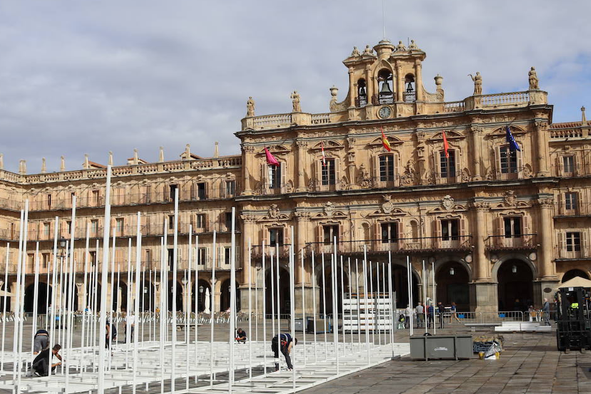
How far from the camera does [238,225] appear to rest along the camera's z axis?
173 feet

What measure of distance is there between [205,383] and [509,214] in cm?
3362

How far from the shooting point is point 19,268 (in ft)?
43.7

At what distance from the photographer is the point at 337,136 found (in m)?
50.0

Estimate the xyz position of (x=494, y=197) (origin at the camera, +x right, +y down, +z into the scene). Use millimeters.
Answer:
(12737, 0, 46402)

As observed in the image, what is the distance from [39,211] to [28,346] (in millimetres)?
28983

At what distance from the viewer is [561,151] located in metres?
48.5

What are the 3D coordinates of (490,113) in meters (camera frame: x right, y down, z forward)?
(12.52, -5.35, 46.66)

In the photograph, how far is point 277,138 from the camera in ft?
169

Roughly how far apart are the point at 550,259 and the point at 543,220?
2.42m

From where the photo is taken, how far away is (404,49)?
163ft

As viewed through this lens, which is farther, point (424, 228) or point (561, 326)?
point (424, 228)

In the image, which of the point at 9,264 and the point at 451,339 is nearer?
the point at 451,339

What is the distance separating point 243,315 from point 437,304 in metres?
12.7

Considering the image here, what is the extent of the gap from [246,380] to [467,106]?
34849mm

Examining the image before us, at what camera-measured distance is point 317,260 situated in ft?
164

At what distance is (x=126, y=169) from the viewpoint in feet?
189

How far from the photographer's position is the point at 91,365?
814 inches

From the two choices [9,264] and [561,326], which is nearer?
[561,326]

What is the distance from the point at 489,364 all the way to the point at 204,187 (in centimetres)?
3801

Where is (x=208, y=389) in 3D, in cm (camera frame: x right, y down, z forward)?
(-180, 400, 1517)

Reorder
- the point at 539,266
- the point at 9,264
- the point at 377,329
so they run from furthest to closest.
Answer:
the point at 9,264 → the point at 539,266 → the point at 377,329

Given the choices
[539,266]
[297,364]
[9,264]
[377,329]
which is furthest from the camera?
[9,264]
